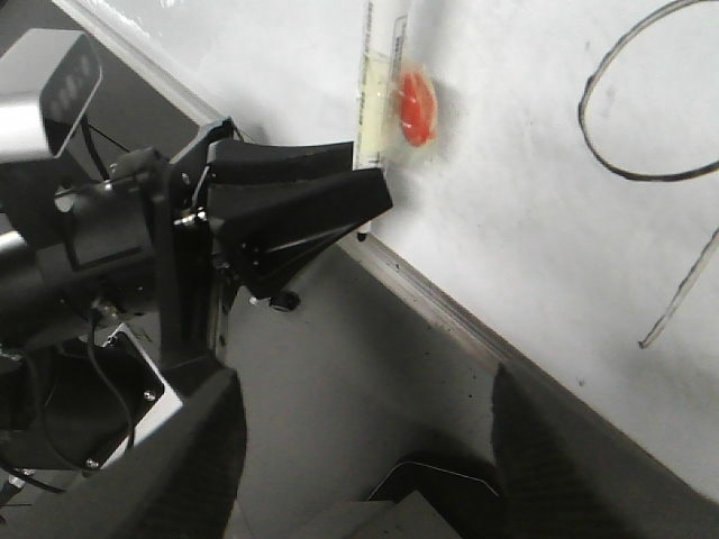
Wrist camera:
> Need to know how much deeper the point at (223, 63) is than the point at (540, 506). Give it in m. Tell me briefly.
About 0.269 metres further away.
> Does the camera see the point at (14, 448) at a greater distance than the point at (306, 83)? True or false?
true
> Guess how far the point at (257, 56) is from the lens. Give it in m. Tell me briefly.
0.323 metres.
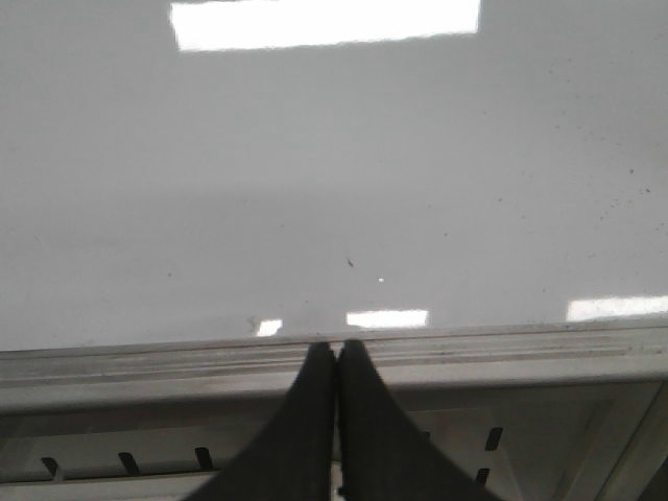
> Does the camera see the point at (374, 378) at a greater distance than the point at (601, 36)? True or false?
false
> Guess how far the point at (260, 231) is from the lens. Give it in m. Tell me briefly.
0.189 metres.
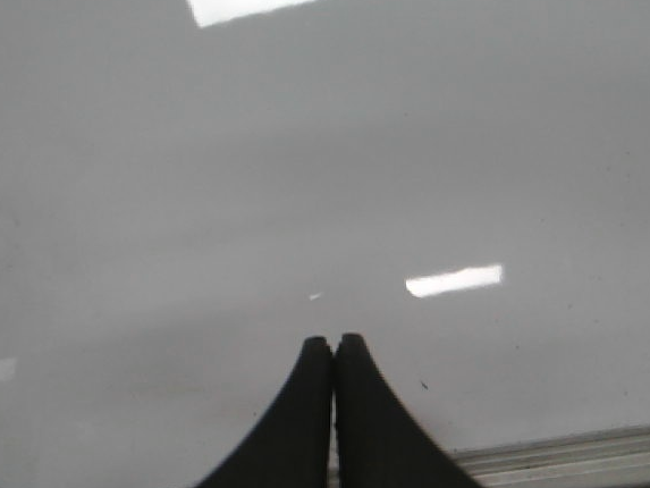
> Guess how far the point at (597, 420) is from the lens. Give it in m. Tell me briefly.
0.200 metres.
